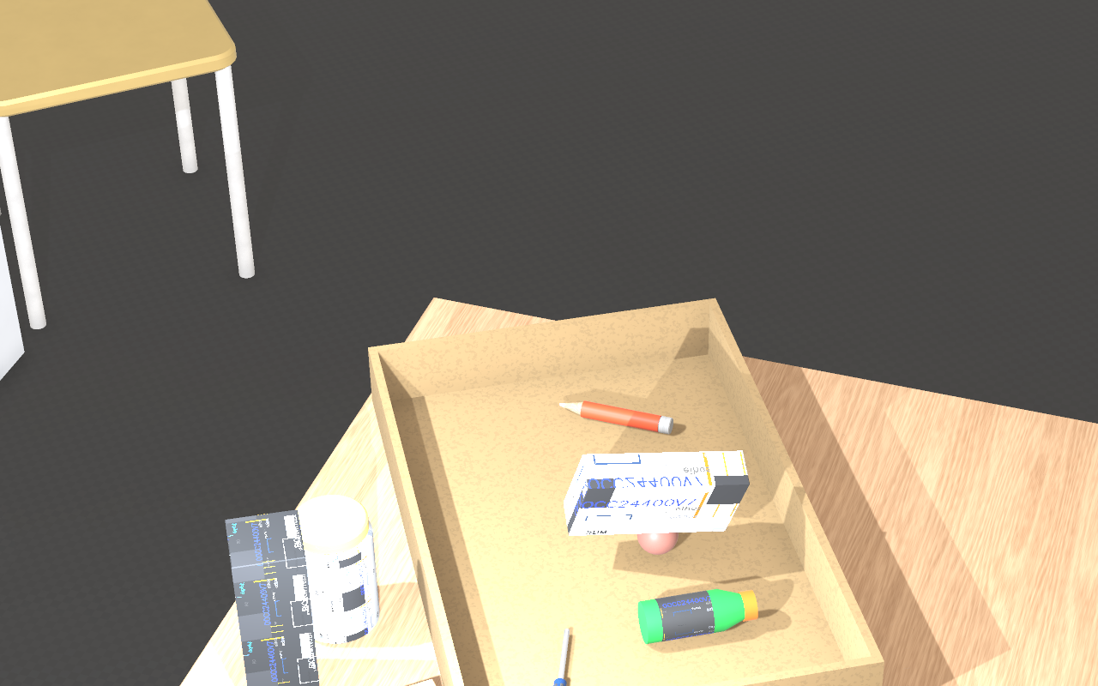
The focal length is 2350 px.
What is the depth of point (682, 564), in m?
2.43
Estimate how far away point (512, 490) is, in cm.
252.5
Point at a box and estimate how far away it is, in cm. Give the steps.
Location: (655, 492)
Edges: (566, 495), (745, 489)
Span in pixels = √((745 − 566)² + (495 − 489)²) = 179 px
Physical span ≈ 18.0 cm
Depth = focal length × physical span ÷ span in pixels = 2350 × 18.0 ÷ 179 = 236.3 cm
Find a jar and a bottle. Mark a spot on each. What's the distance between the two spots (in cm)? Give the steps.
Jar: pixel (340, 568), depth ≈ 228.0 cm
Bottle: pixel (694, 614), depth ≈ 231.4 cm
Offset across the image ≈ 34.9 cm
Depth offset = 231.4 − 228.0 = 3.4 cm
Total distance = √(offset across the image² + depth offset²) = √(34.9² + 3.4²) = 35.1 cm
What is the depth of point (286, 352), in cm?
403.7
